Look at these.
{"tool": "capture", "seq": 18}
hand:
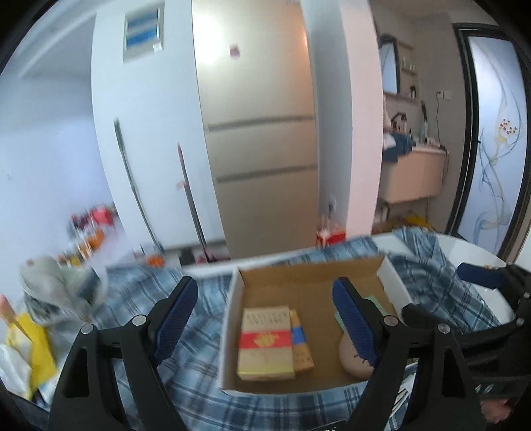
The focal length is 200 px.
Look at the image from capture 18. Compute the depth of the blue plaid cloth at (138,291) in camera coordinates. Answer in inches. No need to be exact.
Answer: 11
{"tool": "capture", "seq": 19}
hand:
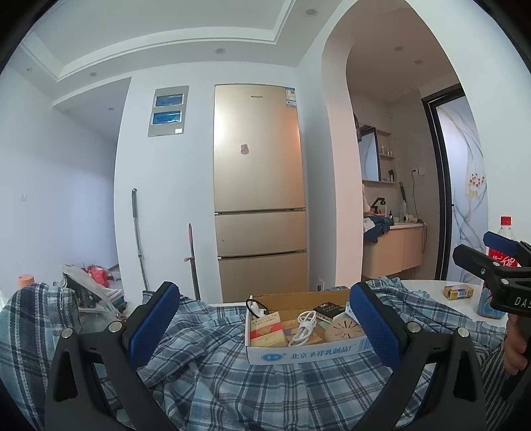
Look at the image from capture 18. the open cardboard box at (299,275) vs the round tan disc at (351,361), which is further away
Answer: open cardboard box
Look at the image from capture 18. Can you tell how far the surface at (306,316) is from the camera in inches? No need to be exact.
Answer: 10
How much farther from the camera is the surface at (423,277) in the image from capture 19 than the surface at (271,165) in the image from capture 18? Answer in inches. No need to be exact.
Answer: 27
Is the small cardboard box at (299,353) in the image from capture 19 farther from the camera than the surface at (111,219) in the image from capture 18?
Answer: nope
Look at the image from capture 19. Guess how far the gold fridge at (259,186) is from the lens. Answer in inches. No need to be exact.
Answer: 45
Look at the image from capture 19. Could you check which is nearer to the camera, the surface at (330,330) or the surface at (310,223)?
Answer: surface at (330,330)
